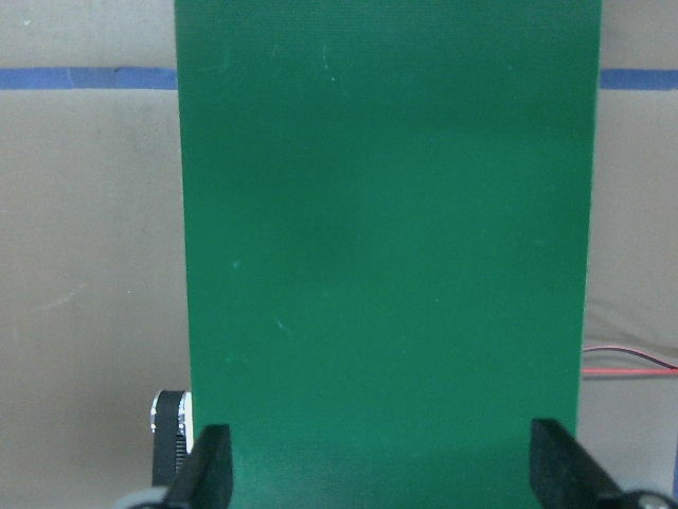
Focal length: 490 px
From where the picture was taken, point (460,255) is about 181 mm away.
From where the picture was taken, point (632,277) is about 258 mm away.
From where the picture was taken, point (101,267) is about 254 mm away.
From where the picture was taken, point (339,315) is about 184 mm away.
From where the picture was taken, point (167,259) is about 254 mm away.
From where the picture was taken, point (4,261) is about 253 mm away.
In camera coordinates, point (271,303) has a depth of 183 mm.
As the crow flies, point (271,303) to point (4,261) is 164 mm.
